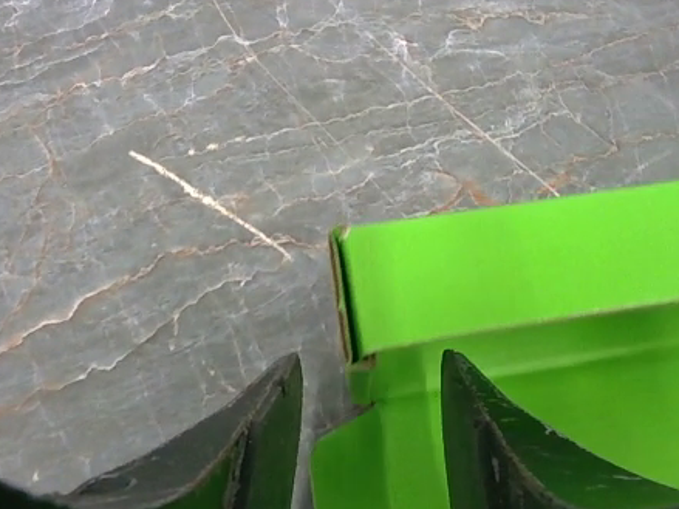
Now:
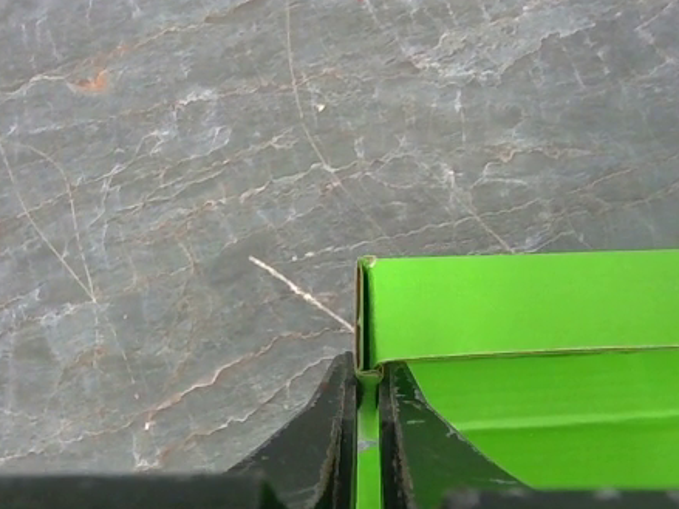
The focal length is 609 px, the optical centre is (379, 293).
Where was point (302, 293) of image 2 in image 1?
[200, 195]
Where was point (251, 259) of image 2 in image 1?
[132, 154]
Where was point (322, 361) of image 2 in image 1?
[225, 284]
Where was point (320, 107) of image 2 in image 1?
out of view
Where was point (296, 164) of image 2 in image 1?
[197, 37]
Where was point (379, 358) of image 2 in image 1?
moved
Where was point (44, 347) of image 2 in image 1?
out of view
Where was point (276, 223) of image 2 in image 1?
[168, 109]
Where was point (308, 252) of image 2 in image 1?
[210, 144]
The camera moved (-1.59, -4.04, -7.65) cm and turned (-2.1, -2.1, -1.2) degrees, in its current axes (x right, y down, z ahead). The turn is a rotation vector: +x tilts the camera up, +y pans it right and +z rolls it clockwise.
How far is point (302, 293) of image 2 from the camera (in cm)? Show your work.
Same point in image 1: (200, 195)
Lens distortion: small
Corrected for the turn = (200, 195) rotated by (2.1, 2.1, 1.2) degrees = (225, 170)
Shift in y = 170 − 293 = -123 px
Pixels from centre = 170 − 293 = -123 px
Depth = (focal length × move down − pixels from centre × move ahead) / shift = (609 × (-4.04) − (-123) × (-7.65)) / (-123) = (-2460.36 − 940.95) / (-123) = -3401.31 / (-123) = 27.7 cm
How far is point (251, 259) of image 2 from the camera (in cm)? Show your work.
Same point in image 1: (132, 154)
Lens distortion: small
Corrected for the turn = (132, 154) rotated by (2.1, 2.1, 1.2) degrees = (159, 128)
Shift in y = 128 − 259 = -131 px
Pixels from centre = 128 − 293 = -165 px
Depth = (focal length × move down − pixels from centre × move ahead) / shift = (609 × (-4.04) − (-165) × (-7.65)) / (-131) = (-2460.36 − 1262.25) / (-131) = -3722.61 / (-131) = 28.4 cm
